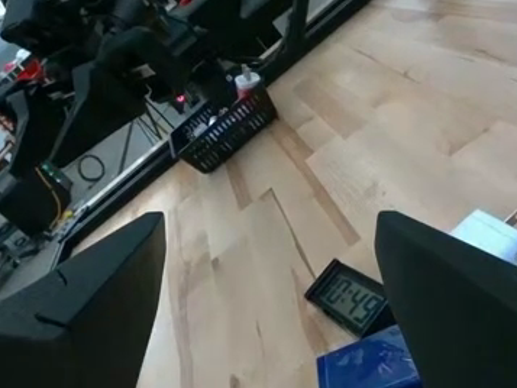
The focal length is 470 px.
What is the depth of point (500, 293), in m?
0.07
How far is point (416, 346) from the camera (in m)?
0.09
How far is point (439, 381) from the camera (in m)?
0.08
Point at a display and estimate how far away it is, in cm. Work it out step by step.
Pixel: (349, 298)
Opposite edges: (336, 323), (372, 278)
Span in pixels = √((372 - 336)² + (323 - 278)²) = 58 px
Actual span ≈ 3.5 cm
Distance from the camera = focal length × actual span / span in pixels = 470 × 3.5 / 58 = 28.4 cm
